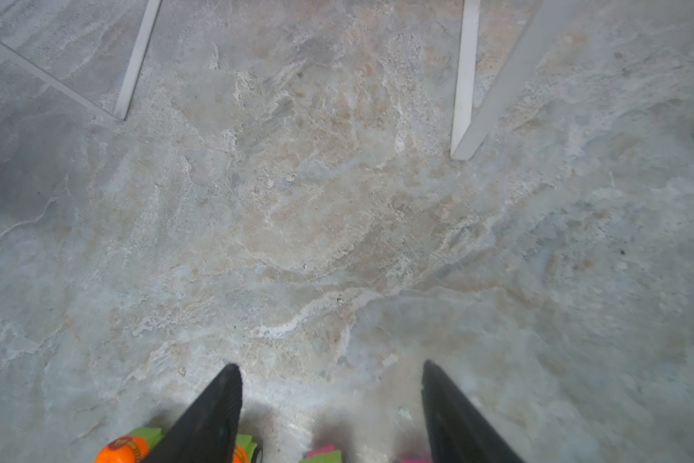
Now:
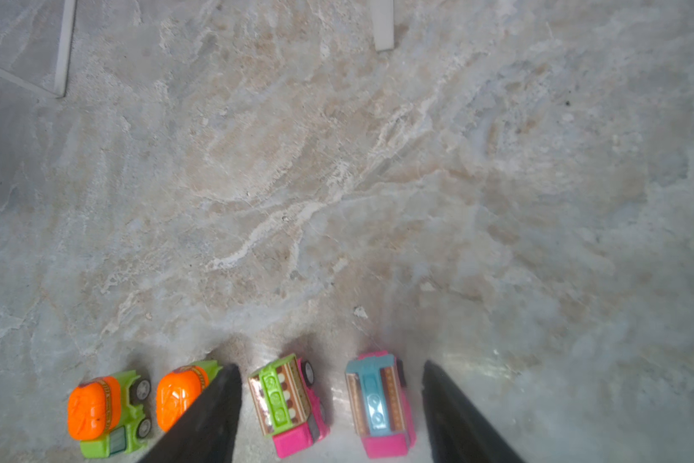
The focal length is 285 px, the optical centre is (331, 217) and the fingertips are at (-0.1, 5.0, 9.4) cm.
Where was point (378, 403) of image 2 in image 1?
out of view
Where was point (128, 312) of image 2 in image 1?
[160, 362]
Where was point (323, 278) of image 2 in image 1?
[371, 370]
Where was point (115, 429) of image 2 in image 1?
out of view
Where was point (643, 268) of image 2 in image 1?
[678, 426]
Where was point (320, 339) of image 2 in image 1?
[361, 433]
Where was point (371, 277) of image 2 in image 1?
[419, 379]
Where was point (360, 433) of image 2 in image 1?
out of view
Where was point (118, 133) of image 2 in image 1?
[177, 172]
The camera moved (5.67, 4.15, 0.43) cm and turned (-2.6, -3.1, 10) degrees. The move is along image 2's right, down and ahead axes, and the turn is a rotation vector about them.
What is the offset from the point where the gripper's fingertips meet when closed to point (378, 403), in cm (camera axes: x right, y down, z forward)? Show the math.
Same point in image 1: out of view, so can't triangulate
Depth ≈ 13.7 cm
Right of the camera ≈ 2.3 cm
Down from the camera ≈ 8.4 cm
From the fingertips = (right, down, depth) - fingertips = (2.3, 8.4, 13.7) - (-0.1, 5.0, 9.4) = (2.4, 3.4, 4.3) cm
Between the fingers? no
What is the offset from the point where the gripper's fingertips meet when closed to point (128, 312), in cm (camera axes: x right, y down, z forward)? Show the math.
Same point in image 1: (160, 362)
Lens distortion: small
Without the rotation = (160, 362) rotated by (2.6, 3.1, -10) degrees = (209, 367)
Disparity in x = 209 - 128 = 81 px
Pixels from centre = 209 - 331 = -122 px
Depth = (focal length * move right - pixels from centre * move ahead) / disparity = (285 * 5.67 - (-122) * 0.43) / 81 = (1615.95 - (-52.46)) / 81 = 1668.41 / 81 = 20.6 cm
Right of the camera ≈ -14.6 cm
Down from the camera ≈ 6.5 cm
From the fingertips = (right, down, depth) - fingertips = (-14.6, 6.5, 20.6) - (-0.1, 5.0, 9.4) = (-14.5, 1.5, 11.2) cm
Between the fingers? no
